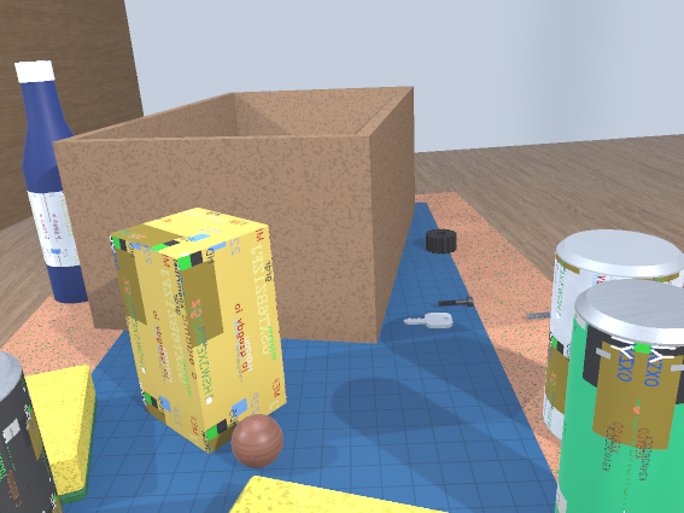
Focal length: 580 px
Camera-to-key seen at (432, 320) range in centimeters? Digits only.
50.1

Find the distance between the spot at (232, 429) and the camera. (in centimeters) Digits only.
37.0

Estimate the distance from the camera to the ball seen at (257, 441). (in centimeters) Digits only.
33.2

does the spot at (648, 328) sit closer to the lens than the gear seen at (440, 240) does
Yes.

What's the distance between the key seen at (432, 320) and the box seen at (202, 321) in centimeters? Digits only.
23.1

